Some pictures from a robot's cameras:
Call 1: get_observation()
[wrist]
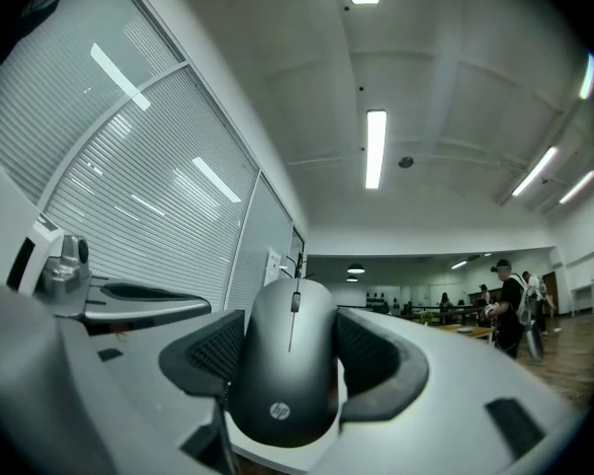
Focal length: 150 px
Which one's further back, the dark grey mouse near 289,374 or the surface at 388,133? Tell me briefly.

My answer is the surface at 388,133.

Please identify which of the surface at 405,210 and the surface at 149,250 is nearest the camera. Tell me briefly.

The surface at 149,250, I think.

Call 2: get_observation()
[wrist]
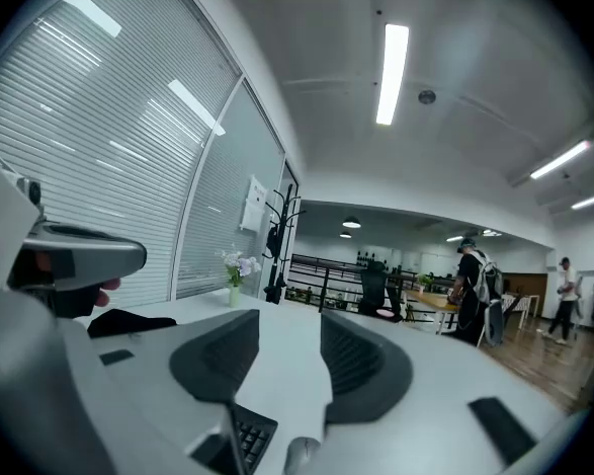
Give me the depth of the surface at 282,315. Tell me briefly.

Its depth is about 0.82 m.

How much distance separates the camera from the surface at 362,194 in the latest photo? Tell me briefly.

The surface at 362,194 in the latest photo sits about 2.53 m away.

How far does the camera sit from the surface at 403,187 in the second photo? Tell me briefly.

Depth: 2.36 m.

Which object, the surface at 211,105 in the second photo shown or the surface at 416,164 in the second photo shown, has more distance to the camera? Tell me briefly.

The surface at 416,164 in the second photo shown is more distant.

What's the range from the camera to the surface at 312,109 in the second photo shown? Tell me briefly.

Approximately 2.12 m.

